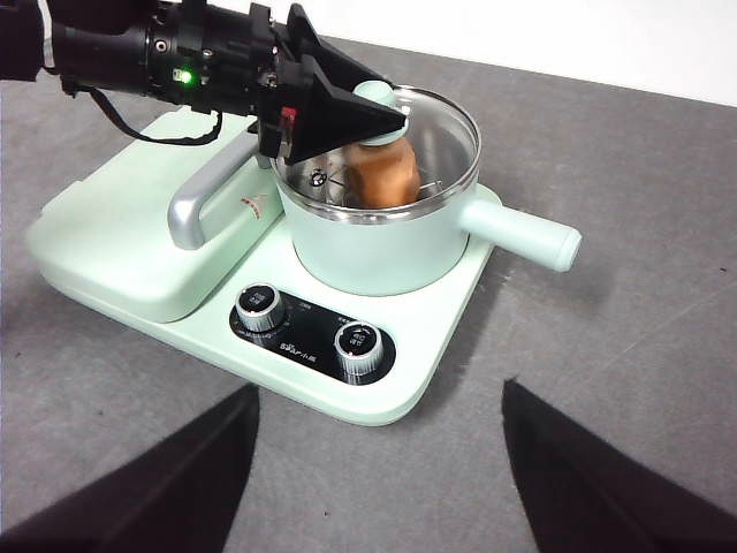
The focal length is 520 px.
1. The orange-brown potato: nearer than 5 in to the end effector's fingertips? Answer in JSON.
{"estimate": false}
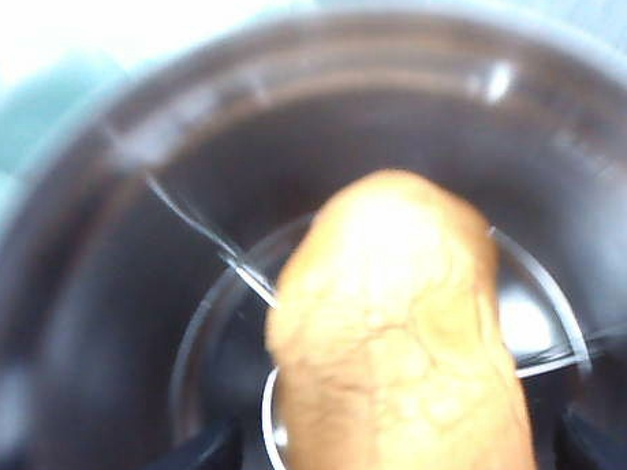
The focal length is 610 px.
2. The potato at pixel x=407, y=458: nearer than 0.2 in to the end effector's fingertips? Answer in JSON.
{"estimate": false}
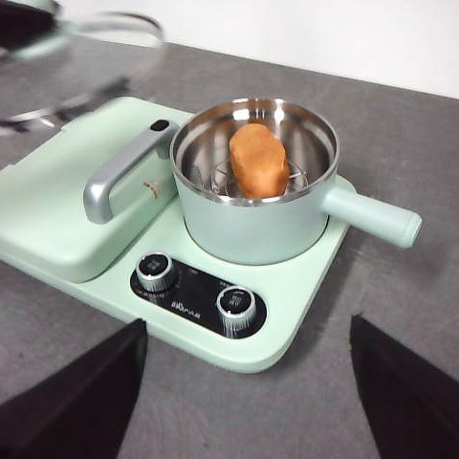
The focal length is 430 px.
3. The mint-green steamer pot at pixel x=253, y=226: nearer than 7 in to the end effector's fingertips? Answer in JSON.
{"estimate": false}
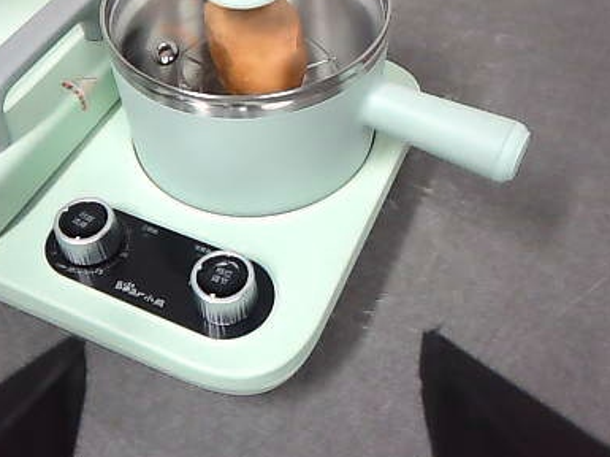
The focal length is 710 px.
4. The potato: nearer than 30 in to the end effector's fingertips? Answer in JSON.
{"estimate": true}
